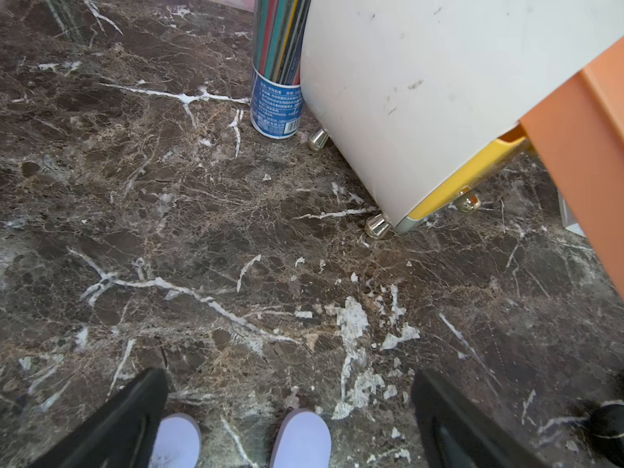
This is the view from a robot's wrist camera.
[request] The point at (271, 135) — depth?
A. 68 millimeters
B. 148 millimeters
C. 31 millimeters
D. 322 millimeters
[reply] D
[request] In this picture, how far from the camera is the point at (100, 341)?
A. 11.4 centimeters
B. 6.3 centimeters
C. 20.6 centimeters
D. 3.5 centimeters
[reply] C
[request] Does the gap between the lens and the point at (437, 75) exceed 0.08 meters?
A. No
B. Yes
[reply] B
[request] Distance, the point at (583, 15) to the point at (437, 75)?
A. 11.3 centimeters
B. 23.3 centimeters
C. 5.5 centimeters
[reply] C
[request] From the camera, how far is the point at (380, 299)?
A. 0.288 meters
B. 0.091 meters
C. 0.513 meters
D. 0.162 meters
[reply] A
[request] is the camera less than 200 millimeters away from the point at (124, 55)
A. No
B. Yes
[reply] A
